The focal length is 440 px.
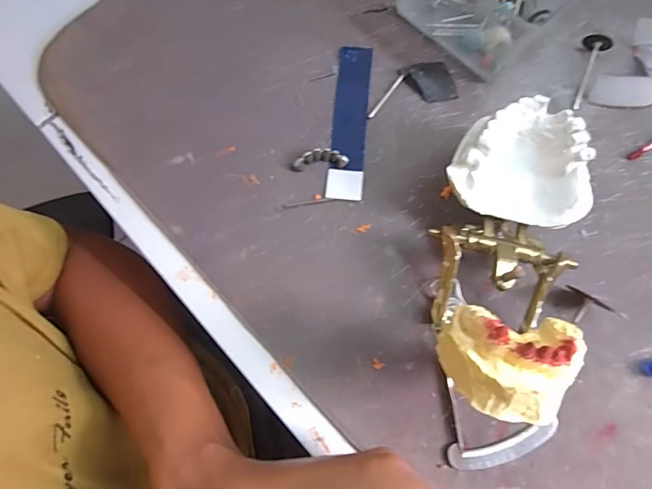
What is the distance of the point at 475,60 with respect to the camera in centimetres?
28.0

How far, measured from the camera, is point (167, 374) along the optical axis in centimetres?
24.2

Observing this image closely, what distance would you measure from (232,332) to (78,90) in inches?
7.12

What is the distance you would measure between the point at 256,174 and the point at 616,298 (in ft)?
0.72

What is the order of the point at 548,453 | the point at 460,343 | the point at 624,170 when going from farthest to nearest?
the point at 624,170, the point at 548,453, the point at 460,343

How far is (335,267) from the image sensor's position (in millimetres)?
257

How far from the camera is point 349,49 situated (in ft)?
0.93

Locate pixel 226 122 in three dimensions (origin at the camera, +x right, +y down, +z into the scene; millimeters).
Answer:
(-62, -76, 278)

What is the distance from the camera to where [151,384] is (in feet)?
0.78

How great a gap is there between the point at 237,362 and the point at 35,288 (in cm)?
15.1

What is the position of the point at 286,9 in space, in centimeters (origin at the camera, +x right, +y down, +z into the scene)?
(-2.7, -15.7, 29.7)

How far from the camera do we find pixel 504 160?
234 mm

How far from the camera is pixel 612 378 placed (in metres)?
0.24

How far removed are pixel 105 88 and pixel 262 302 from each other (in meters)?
0.17

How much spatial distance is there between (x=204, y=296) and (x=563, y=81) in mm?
260

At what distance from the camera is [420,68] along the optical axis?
279 millimetres

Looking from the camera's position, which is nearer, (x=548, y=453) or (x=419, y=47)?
(x=548, y=453)

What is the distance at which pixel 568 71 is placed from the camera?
28.5 cm

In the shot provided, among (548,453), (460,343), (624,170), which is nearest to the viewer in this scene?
(460,343)

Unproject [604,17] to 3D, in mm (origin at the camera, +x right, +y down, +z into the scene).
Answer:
(184, -150, 292)

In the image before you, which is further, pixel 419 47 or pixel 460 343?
pixel 419 47

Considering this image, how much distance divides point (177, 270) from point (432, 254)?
14.8 centimetres
